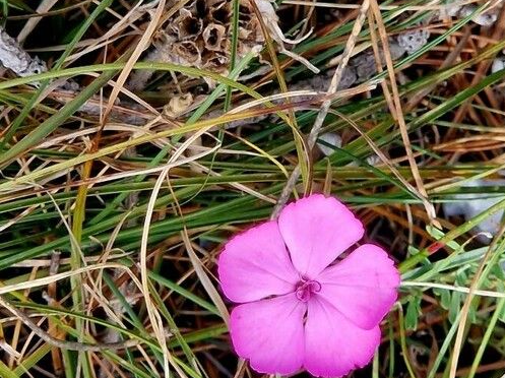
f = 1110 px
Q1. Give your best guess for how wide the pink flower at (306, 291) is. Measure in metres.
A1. roughly 0.025m

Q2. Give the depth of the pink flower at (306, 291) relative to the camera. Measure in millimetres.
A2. roughly 159mm

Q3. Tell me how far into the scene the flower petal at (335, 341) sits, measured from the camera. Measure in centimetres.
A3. roughly 15.7cm

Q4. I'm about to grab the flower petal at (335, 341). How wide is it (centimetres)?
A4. roughly 1.1cm

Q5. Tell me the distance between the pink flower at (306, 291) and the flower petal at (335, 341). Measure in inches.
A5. roughly 0.3in

